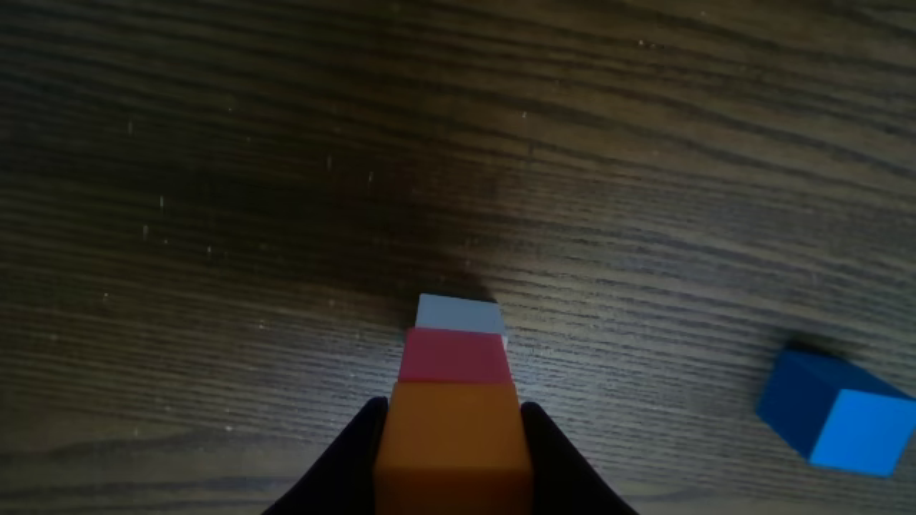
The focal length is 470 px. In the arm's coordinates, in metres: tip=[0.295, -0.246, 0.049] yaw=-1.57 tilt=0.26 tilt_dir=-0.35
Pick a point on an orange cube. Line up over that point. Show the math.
Orange cube: at (451, 445)
Spot straight below the gripper: (448, 430)
Offset right in the image ~ 0.000 m
Offset up in the image ~ 0.009 m (measured in the arm's xy plane; from this camera angle, the point appears below the landing spot)
Image right, in the arm's axes = (cos(yaw), sin(yaw)) = (cos(-1.57), sin(-1.57)) = (0.001, -1.000)
Image up, in the arm's axes = (-sin(yaw), cos(yaw)) = (1.000, 0.001)
Move = offset right * image right + offset up * image up = 0.000 * (0.001, -1.000) + 0.009 * (1.000, 0.001) = (0.009, 0.000) m
Goal = tip + move = (0.295, -0.246) + (0.009, 0.000) = (0.304, -0.246) m
Length of the move = sqrt(0.009**2 + 0.000**2) = 0.009 m
Lined up already (within 0.02 m)? 0.009 < 0.02, so yes
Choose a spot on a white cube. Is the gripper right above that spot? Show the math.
White cube: at (460, 312)
Spot straight below the gripper: (448, 430)
Offset right in the image ~ 0.005 m
Offset up in the image ~ 0.009 m
Image right, in the arm's axes = (cos(yaw), sin(yaw)) = (cos(-1.57), sin(-1.57)) = (0.001, -1.000)
Image up, in the arm's axes = (-sin(yaw), cos(yaw)) = (1.000, 0.001)
Move = offset right * image right + offset up * image up = 0.005 * (0.001, -1.000) + 0.009 * (1.000, 0.001) = (0.009, -0.005) m
Goal = tip + move = (0.295, -0.246) + (0.009, -0.005) = (0.304, -0.251) m
Length of the move = sqrt(0.009**2 + (-0.005)**2) = 0.010 m
Lined up (within 0.02 m)? 0.010 < 0.02, so yes
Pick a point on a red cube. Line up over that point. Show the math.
Red cube: at (455, 355)
Spot straight below the gripper: (448, 430)
Offset right in the image ~ 0.002 m
Offset up in the image ~ 0.010 m
Image right, in the arm's axes = (cos(yaw), sin(yaw)) = (cos(-1.57), sin(-1.57)) = (0.001, -1.000)
Image up, in the arm's axes = (-sin(yaw), cos(yaw)) = (1.000, 0.001)
Move = offset right * image right + offset up * image up = 0.002 * (0.001, -1.000) + 0.010 * (1.000, 0.001) = (0.010, -0.002) m
Goal = tip + move = (0.295, -0.246) + (0.010, -0.002) = (0.305, -0.248) m
Length of the move = sqrt(0.010**2 + (-0.002)**2) = 0.010 m
Lined up already (within 0.02 m)? 0.010 < 0.02, so yes
